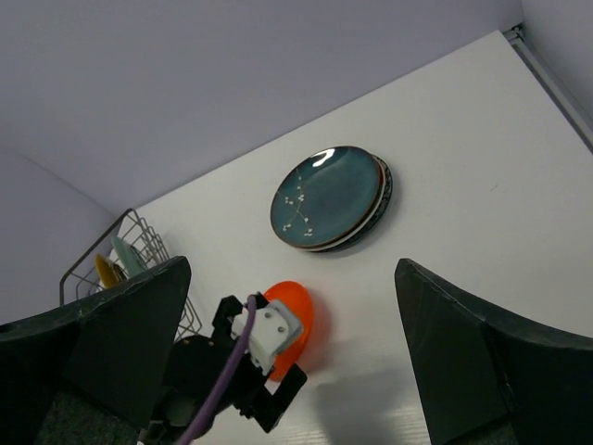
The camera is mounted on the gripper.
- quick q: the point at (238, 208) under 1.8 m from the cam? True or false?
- True.
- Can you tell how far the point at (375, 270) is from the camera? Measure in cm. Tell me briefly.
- In camera coordinates, the point at (375, 270) has a depth of 55.3 cm.
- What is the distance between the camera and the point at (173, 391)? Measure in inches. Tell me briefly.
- Relative to the camera, the point at (173, 391) sits at a depth of 10.9 in.
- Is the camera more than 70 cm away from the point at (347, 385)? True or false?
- False.
